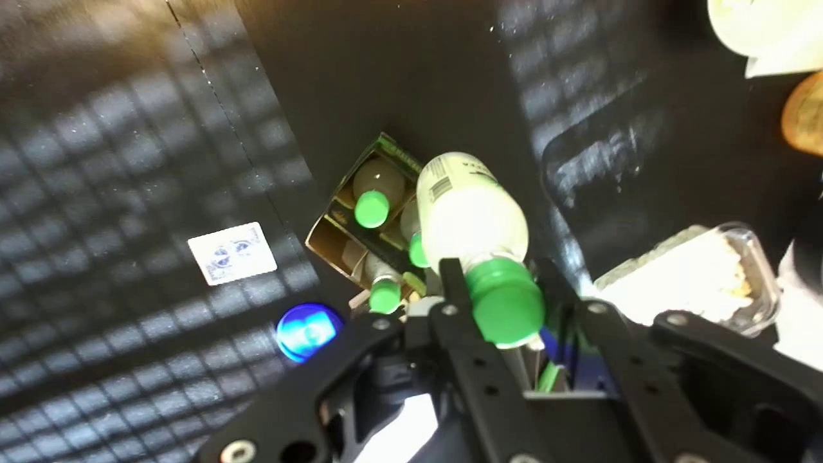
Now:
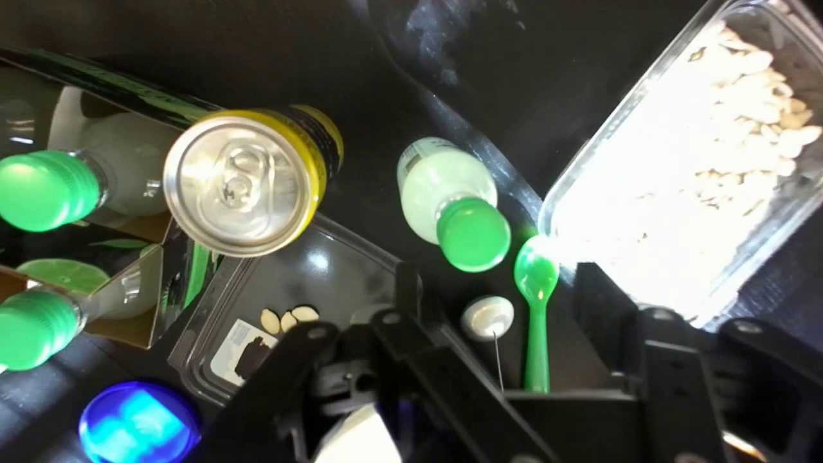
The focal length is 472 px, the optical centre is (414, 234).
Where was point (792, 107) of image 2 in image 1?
[742, 284]
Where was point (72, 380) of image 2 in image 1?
[287, 293]
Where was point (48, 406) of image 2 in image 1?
[266, 302]
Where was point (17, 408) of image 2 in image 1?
[248, 298]
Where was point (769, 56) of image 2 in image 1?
[739, 257]
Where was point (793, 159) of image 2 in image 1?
[734, 310]
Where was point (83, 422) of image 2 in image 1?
[282, 319]
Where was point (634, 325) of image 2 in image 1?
on the gripper
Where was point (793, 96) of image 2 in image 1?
[744, 279]
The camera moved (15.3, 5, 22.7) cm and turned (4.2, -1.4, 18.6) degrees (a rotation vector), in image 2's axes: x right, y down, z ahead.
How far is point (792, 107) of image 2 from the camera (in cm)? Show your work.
Same point in image 1: (742, 284)
Lens distortion: small
Corrected for the turn = (742, 284) rotated by (-4.2, 1.4, -18.6) degrees = (764, 208)
Disparity in y = 208 − 107 = 101 px
Pixels from centre = 208 − 234 = -26 px
Depth = (focal length × move down − pixels from centre × move ahead) / disparity = (472 × 5 − (-26) × 22.7) / 101 = (2360 − (-590.2)) / 101 = 2950.2 / 101 = 29.2 cm
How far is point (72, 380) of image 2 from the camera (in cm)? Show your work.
Same point in image 1: (287, 293)
Lens distortion: small
Corrected for the turn = (287, 293) rotated by (-4.2, 1.4, -18.6) degrees = (329, 364)
Disparity in x = 329 − 72 = 257 px
Pixels from centre = 329 − 414 = -85 px
Depth = (focal length × move right − pixels from centre × move ahead) / disparity = (472 × 15.3 − (-85) × 22.7) / 257 = (7221.6 − (-1929.5)) / 257 = 9151.1 / 257 = 35.6 cm
